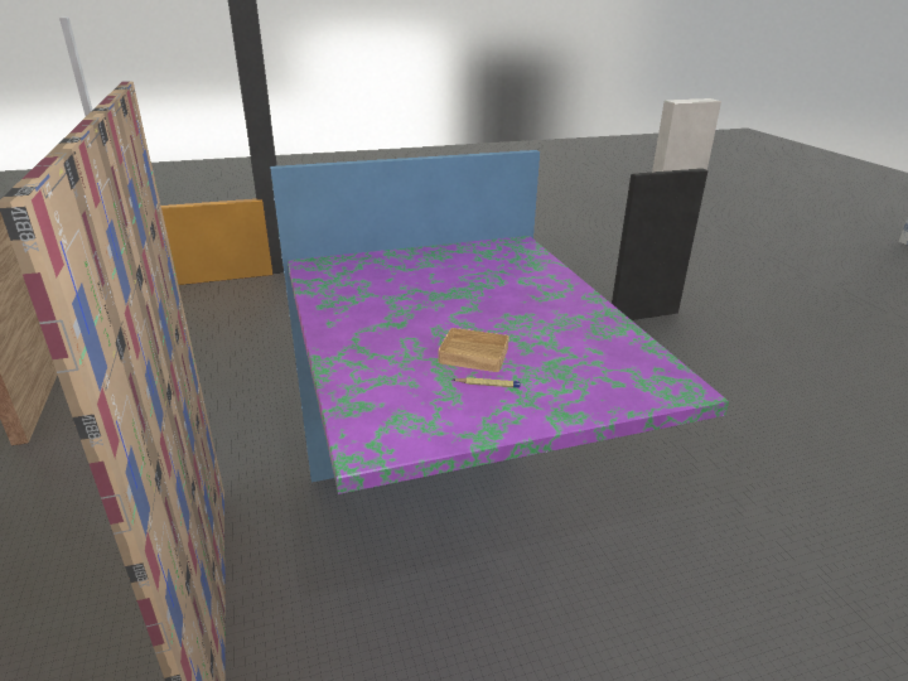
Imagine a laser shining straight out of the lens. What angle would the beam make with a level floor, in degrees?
29 degrees
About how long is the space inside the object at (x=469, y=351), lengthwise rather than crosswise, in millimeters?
102 millimeters
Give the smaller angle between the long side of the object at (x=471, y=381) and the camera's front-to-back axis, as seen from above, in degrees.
84 degrees
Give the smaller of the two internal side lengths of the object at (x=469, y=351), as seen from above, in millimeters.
83 millimeters
